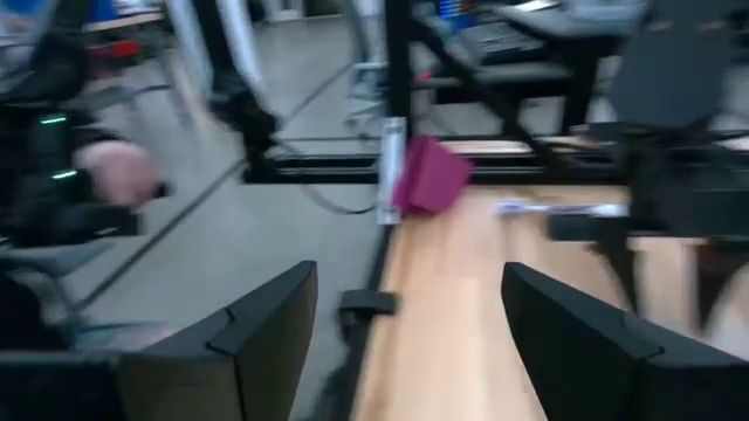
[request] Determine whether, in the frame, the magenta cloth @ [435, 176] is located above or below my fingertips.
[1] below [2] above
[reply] [2]
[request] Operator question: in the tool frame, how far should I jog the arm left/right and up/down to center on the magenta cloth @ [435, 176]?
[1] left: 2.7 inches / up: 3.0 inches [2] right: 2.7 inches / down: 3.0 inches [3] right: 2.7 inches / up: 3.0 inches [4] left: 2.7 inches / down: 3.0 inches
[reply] [2]
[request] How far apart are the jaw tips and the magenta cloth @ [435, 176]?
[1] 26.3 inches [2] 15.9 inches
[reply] [2]
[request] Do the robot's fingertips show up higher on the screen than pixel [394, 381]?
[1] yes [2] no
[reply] [1]
